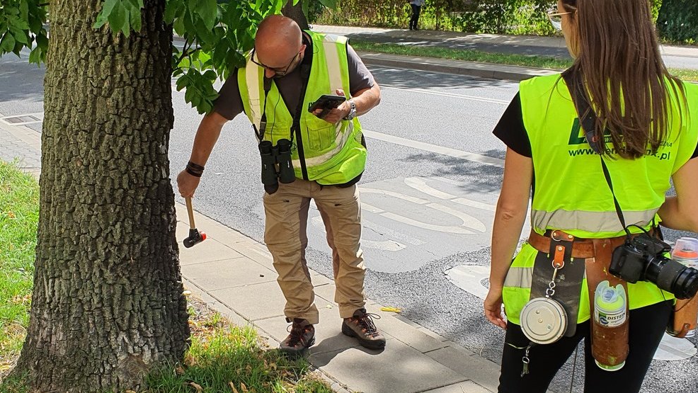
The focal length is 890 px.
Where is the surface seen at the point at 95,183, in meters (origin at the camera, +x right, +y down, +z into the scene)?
(-1.04, -0.06, 3.62)

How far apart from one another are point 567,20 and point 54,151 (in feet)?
7.09

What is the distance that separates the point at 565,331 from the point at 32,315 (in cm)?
239

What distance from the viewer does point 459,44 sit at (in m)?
25.8

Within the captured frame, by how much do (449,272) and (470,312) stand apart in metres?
0.73

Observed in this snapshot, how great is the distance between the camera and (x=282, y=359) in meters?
4.17

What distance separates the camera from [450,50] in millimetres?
22465

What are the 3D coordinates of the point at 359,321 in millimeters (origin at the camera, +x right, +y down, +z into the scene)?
(55, 641, 4555)

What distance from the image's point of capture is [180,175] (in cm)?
428

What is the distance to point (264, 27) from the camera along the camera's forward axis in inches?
152

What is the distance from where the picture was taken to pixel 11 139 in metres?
11.3

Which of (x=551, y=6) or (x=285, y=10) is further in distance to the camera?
(x=551, y=6)

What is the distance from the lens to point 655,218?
267cm

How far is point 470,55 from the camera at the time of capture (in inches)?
832

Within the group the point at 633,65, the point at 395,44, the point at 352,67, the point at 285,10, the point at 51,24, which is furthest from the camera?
the point at 395,44

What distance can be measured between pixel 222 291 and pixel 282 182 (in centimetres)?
137

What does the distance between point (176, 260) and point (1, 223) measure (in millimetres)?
3251

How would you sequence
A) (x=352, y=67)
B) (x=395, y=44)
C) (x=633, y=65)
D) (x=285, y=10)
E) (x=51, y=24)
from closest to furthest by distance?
(x=633, y=65)
(x=51, y=24)
(x=352, y=67)
(x=285, y=10)
(x=395, y=44)

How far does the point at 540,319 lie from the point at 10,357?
9.28 feet

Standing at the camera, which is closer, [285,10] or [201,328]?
[201,328]

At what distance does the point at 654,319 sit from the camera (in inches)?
99.8

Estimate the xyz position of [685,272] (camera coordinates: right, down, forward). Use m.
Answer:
(0.88, 0.20, 2.40)
